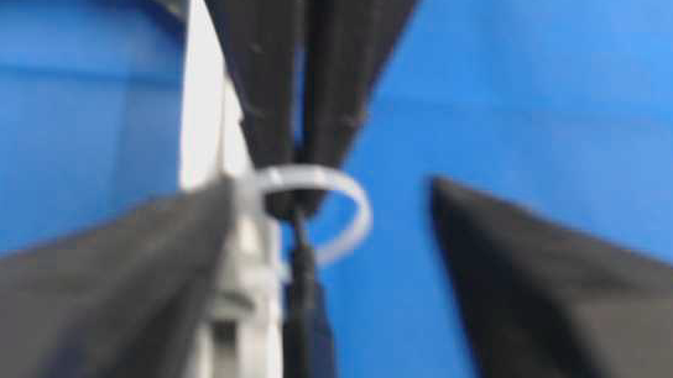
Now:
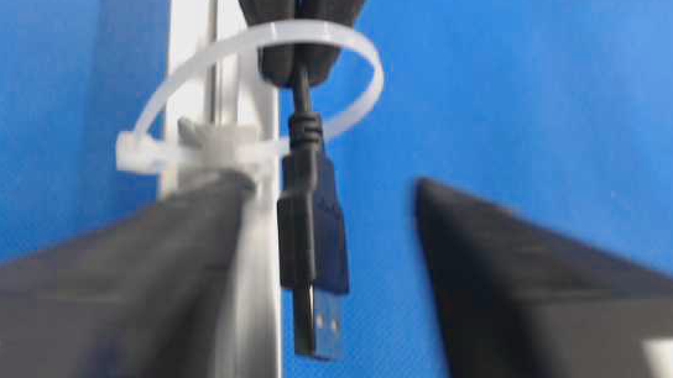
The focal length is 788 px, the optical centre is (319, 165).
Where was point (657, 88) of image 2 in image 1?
[624, 210]
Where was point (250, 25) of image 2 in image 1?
[255, 170]
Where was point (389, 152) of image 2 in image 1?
[379, 273]
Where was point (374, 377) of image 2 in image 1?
out of view
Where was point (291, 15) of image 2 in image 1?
[290, 161]
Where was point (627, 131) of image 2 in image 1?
hidden
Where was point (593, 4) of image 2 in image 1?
[562, 135]
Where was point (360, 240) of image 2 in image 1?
[354, 355]
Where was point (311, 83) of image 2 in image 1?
[306, 218]
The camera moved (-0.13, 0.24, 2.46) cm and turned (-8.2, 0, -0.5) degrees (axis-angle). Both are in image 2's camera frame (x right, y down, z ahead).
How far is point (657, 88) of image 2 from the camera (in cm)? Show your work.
Match in image 1: (624, 210)
Lens distortion: small
Without the rotation = (624, 210) rotated by (8.2, 0, 0.5) degrees = (625, 100)
Parallax in x = 625 - 657 = -32 px
Pixels from centre = 625 - 319 = 306 px
Depth = (focal length * move right - pixels from centre * move ahead) / parallax = (788 * (-0.13) - 306 * 2.46) / (-32) = (-102.44 - 752.76) / (-32) = -855.2 / (-32) = 26.7 cm
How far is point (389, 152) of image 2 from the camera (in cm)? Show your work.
Match in image 1: (379, 273)
Lens distortion: small
Without the rotation = (379, 273) rotated by (8.2, 0, 0.5) degrees = (378, 160)
Parallax in x = 378 - 389 = -11 px
Pixels from centre = 378 - 319 = 59 px
Depth = (focal length * move right - pixels from centre * move ahead) / parallax = (788 * (-0.13) - 59 * 2.46) / (-11) = (-102.44 - 145.14) / (-11) = -247.58 / (-11) = 22.5 cm
